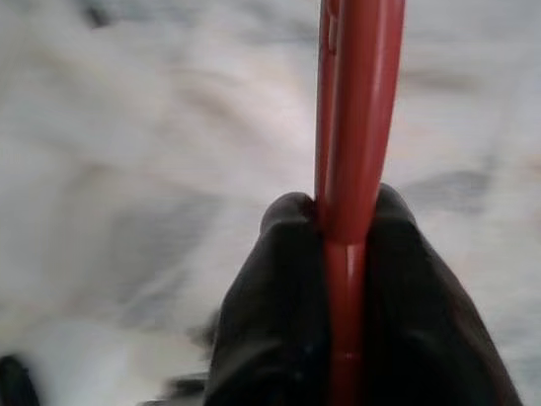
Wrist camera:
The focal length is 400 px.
- farther from camera: the surface at (75,131) or the surface at (337,218)?
- the surface at (75,131)
- Tell me the distance from the camera to the surface at (448,157). (Unit: centimeters)
- 72.5 cm
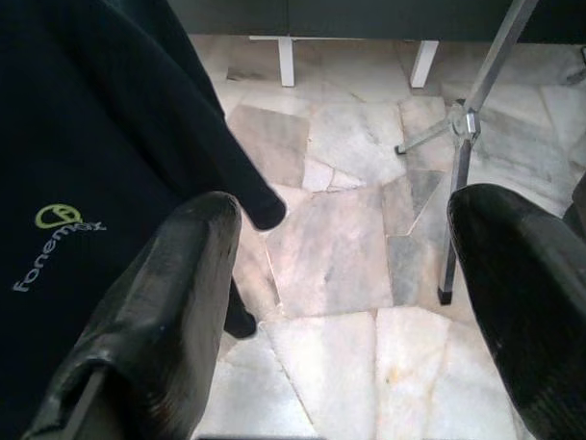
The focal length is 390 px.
- farther from camera: the surface at (399,427) or the surface at (558,420)?
- the surface at (399,427)
- Tell me the distance from the camera to the surface at (233,412). (Unit: centimeters)
- 73.6 cm
